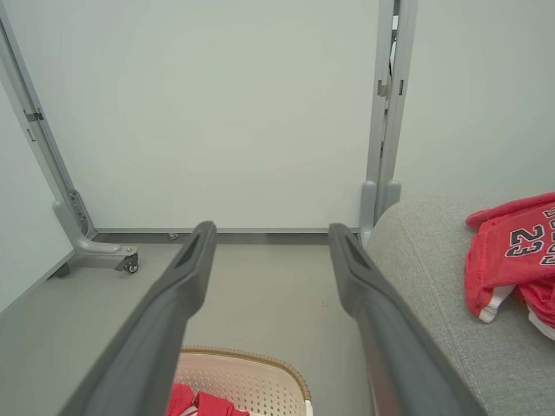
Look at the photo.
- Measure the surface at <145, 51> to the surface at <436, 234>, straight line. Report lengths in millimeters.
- 774 millimeters
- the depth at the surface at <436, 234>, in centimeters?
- 39.4 centimeters
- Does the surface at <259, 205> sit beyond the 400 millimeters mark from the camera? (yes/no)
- Yes
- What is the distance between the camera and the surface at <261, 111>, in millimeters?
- 755 millimeters
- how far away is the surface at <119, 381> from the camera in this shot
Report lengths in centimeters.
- 5.3 centimeters
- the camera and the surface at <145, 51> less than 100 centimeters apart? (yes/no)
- Yes
